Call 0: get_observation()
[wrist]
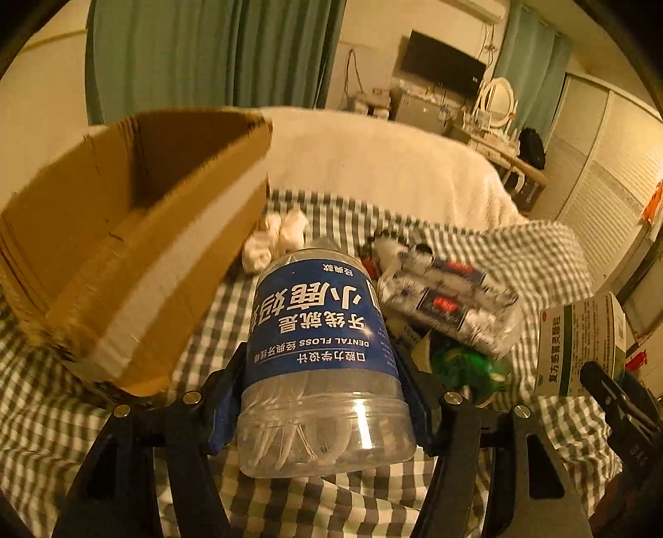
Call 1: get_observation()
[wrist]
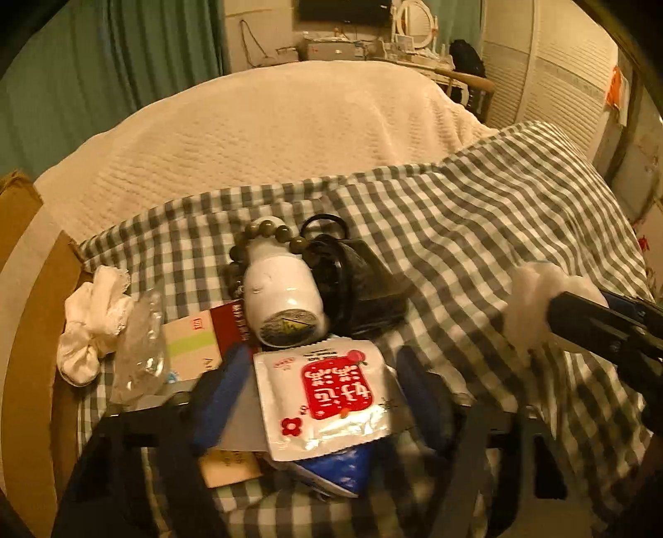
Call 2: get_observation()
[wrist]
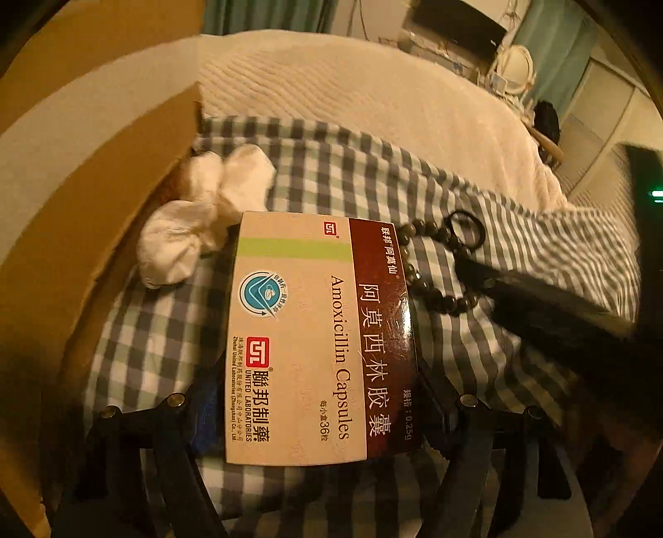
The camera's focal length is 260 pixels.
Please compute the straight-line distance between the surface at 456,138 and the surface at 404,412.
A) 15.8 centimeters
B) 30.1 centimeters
B
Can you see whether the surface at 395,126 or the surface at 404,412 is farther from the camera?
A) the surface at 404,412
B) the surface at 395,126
B
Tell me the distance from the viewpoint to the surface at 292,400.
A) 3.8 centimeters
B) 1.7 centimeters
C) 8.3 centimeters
C
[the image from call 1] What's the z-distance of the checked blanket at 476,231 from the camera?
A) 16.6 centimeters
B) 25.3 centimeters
A
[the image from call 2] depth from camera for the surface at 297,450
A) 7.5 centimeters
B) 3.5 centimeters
A
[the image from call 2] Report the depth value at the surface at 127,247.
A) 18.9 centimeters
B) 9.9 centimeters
B
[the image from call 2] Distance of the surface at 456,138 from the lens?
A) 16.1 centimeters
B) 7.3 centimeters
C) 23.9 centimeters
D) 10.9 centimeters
C
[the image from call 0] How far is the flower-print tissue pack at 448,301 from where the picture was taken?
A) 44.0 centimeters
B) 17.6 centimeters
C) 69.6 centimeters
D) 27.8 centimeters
B
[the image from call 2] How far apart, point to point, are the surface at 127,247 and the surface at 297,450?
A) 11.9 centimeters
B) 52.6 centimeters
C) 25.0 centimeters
A
